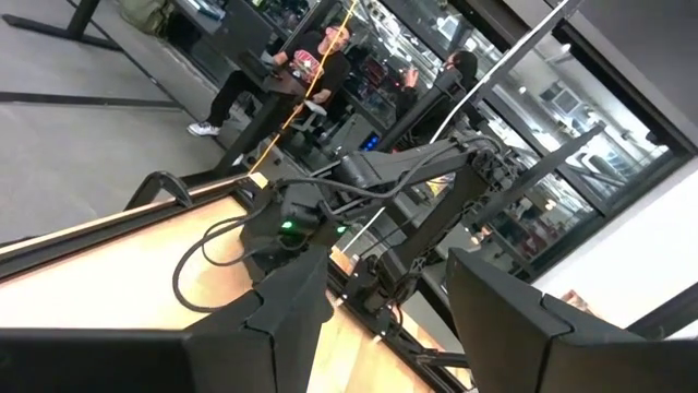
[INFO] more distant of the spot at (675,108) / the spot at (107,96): the spot at (675,108)
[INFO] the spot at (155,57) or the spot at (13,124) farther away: the spot at (155,57)
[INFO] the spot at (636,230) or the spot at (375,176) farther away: the spot at (636,230)
